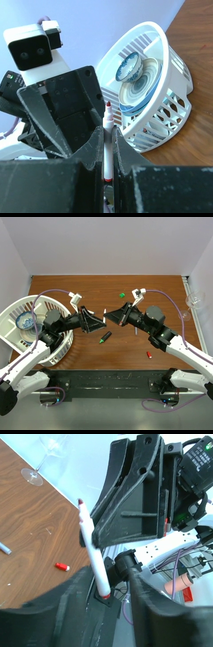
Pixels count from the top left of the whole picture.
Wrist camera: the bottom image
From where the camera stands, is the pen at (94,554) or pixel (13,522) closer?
pen at (94,554)
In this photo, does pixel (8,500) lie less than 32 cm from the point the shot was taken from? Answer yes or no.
no
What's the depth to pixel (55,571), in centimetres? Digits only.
49.0
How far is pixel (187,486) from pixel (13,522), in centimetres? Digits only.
44.3
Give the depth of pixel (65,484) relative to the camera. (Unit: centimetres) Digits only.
76.9
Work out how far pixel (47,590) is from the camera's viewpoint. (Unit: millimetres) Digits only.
441
